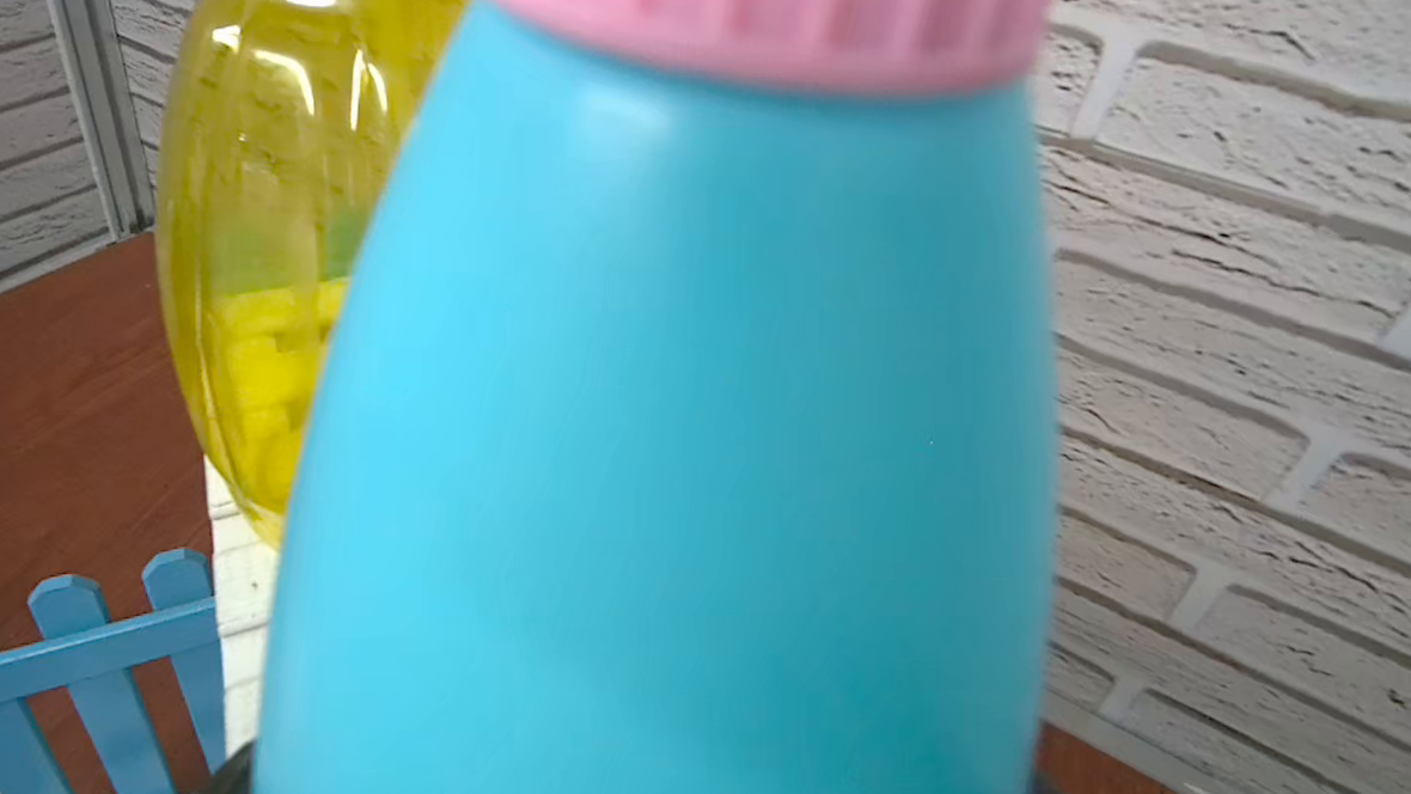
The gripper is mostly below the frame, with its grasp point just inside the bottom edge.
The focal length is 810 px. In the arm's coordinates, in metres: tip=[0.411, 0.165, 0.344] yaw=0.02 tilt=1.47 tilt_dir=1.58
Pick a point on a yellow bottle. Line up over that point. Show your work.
Yellow bottle: at (321, 31)
Spot straight below the gripper: (632, 784)
Error right in the image ≈ -0.055 m
Error up in the image ≈ 0.073 m
Image right, in the arm's axes = (cos(yaw), sin(yaw)) = (cos(0.02), sin(0.02)) = (1.000, 0.020)
Image up, in the arm's axes = (-sin(yaw), cos(yaw)) = (-0.020, 1.000)
Move = error right · image right + error up · image up = -0.055 · (1.000, 0.020) + 0.073 · (-0.020, 1.000) = (-0.056, 0.072) m
Target = tip + move = (0.411, 0.165) + (-0.056, 0.072) = (0.355, 0.237) m
Length of the move = √((-0.056)² + 0.072²) = 0.091 m
Lined up already (within 0.02 m)? 0.091 ≥ 0.02, so no
